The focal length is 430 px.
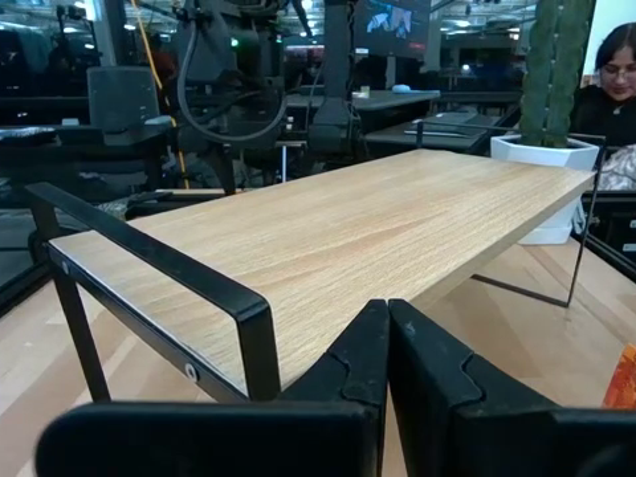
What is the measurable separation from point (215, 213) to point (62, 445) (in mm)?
252

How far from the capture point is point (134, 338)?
41.0 cm

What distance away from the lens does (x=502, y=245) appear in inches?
9.37

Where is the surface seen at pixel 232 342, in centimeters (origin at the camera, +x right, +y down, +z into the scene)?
(-2.8, 3.5, 14.5)

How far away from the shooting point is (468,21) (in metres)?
2.486

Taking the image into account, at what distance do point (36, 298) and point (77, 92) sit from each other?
2772 mm

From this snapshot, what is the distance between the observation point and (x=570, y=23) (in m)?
0.503

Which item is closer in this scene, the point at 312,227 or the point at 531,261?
the point at 312,227

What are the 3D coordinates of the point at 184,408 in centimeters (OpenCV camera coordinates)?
(-1.1, 1.4, 3.6)

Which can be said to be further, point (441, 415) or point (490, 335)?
point (490, 335)

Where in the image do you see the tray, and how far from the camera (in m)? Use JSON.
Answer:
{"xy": [354, 239], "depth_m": 0.240}

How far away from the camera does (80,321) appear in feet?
0.777

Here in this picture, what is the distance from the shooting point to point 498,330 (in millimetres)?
410

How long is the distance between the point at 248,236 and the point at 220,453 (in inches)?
8.32

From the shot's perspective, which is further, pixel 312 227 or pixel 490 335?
pixel 490 335

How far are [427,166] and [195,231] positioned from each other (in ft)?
0.833

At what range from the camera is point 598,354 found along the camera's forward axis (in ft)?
1.208

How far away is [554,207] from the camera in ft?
0.994
